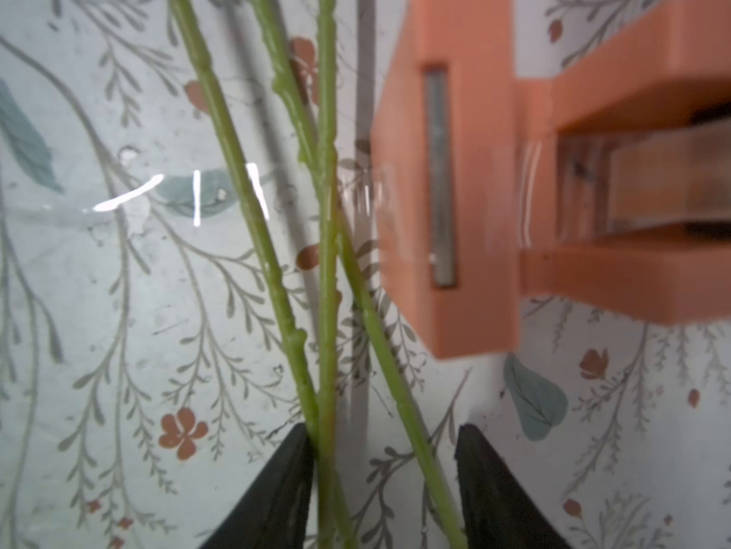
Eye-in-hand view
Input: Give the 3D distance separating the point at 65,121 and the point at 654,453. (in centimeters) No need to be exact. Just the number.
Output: 22
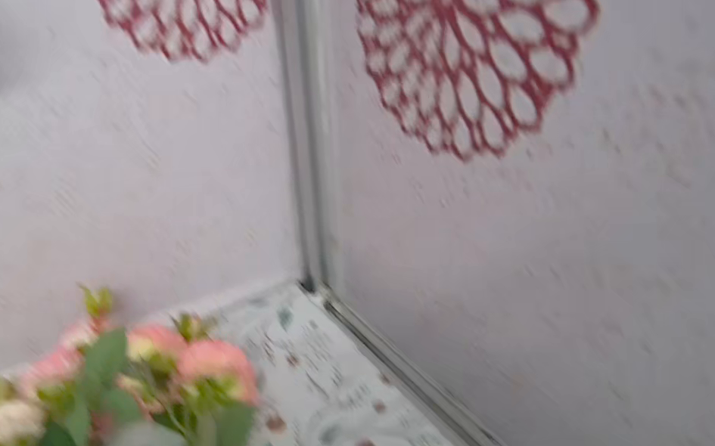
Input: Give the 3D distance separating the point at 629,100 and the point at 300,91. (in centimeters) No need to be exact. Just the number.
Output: 31
